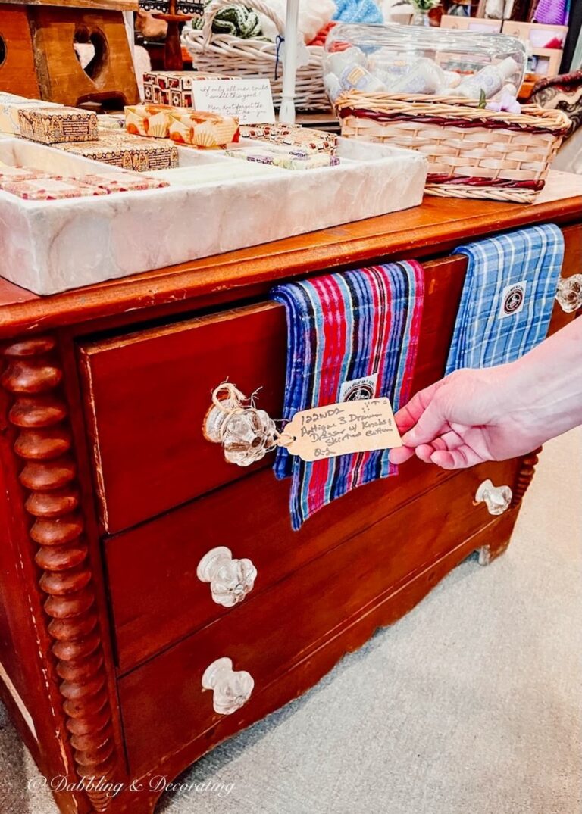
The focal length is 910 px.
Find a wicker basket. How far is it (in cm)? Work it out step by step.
Pixel: (461, 141)
Opposite edges: (336, 109), (551, 161)
Size in pixels = √((551 − 336)² + (161 − 109)²) = 221 px
Actual size ≈ 27.0 cm
Depth = focal length × actual size / size in pixels = 910 × 27.0 / 221 = 111.2 cm
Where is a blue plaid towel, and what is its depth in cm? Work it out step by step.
Pixel: (506, 297)
Opposite edges: (451, 372), (549, 224)
Size in pixels = √((549 − 451)² + (372 − 224)²) = 178 px
Actual size ≈ 22.0 cm
Depth = focal length × actual size / size in pixels = 910 × 22.0 / 178 = 112.5 cm
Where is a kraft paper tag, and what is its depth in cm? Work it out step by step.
Pixel: (341, 429)
Opposite edges: (279, 441), (395, 422)
Size in pixels = √((395 − 279)² + (441 − 422)²) = 118 px
Actual size ≈ 12.2 cm
Depth = focal length × actual size / size in pixels = 910 × 12.2 / 118 = 94.1 cm
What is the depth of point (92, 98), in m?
1.386
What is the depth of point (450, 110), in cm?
108.8
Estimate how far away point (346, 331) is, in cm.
91.9
